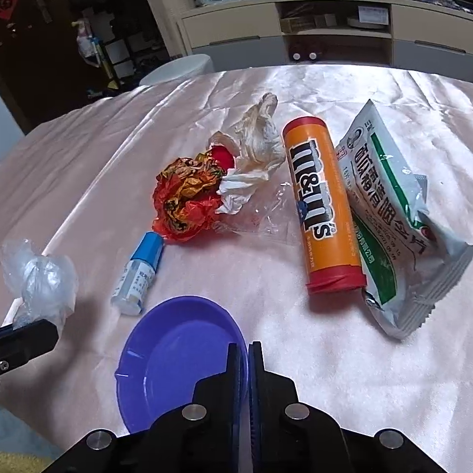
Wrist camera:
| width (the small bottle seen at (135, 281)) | 0.7 inches |
